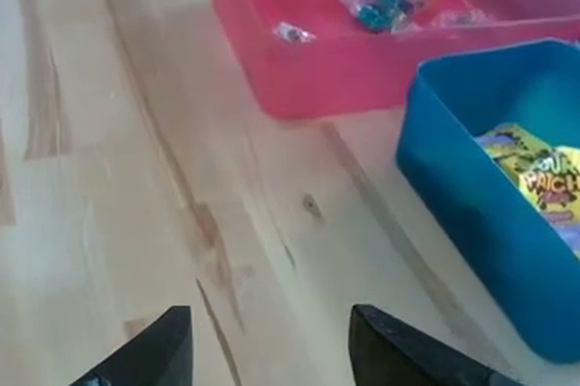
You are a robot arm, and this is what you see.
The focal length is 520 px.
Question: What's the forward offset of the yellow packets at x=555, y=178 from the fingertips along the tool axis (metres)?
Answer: about 0.183 metres

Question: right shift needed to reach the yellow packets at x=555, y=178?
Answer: yes

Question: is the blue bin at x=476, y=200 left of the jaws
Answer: no

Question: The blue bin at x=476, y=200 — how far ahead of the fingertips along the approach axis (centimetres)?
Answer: about 17.3 centimetres

